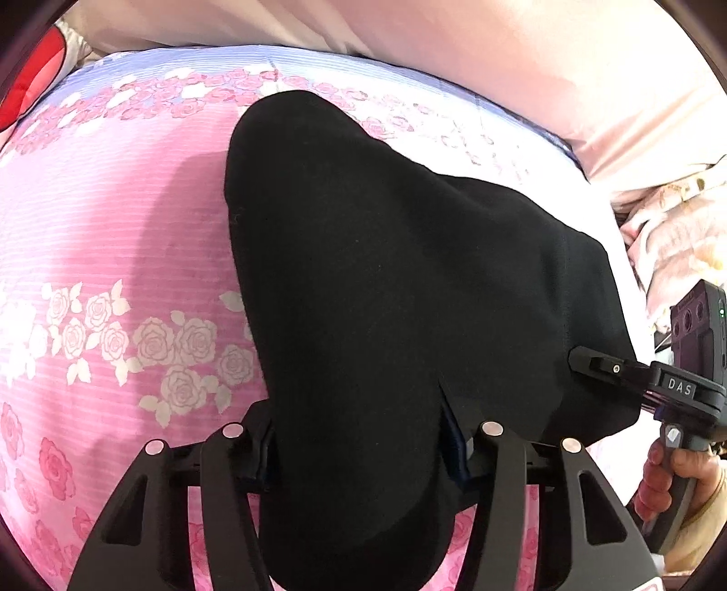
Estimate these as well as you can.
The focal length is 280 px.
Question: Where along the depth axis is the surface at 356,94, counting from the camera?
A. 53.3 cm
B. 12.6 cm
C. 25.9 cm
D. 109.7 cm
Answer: C

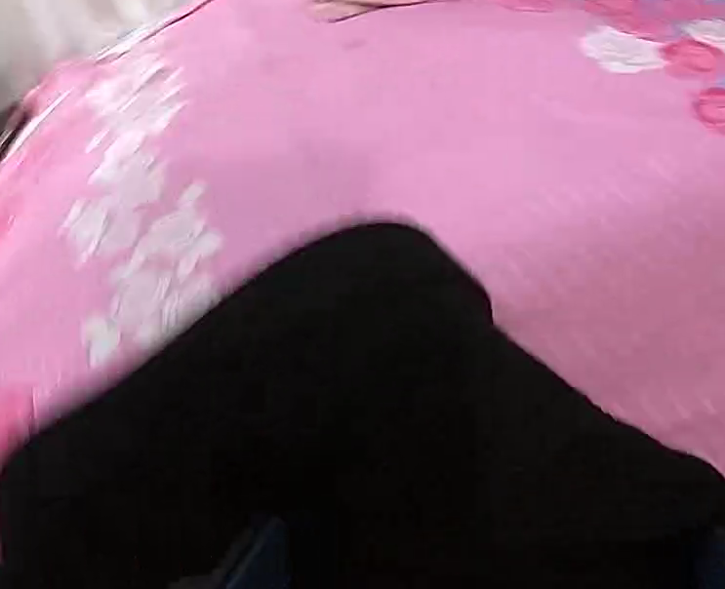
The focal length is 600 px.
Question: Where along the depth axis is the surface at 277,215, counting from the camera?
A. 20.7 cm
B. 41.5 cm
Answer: A

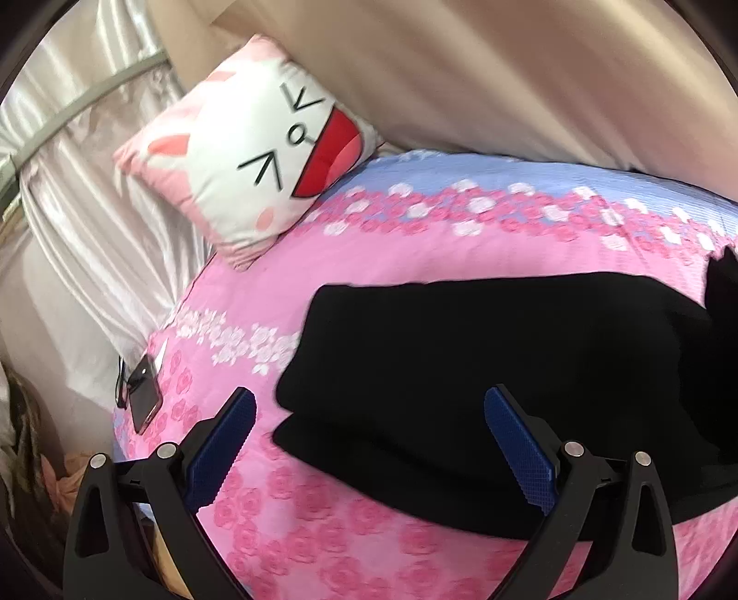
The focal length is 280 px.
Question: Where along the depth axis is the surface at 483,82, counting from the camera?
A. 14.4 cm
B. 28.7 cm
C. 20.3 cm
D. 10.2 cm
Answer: B

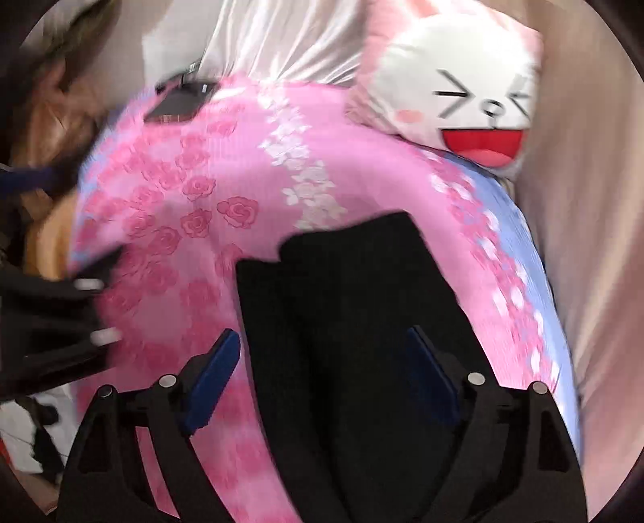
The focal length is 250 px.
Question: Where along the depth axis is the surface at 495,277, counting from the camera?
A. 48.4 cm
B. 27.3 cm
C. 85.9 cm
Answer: B

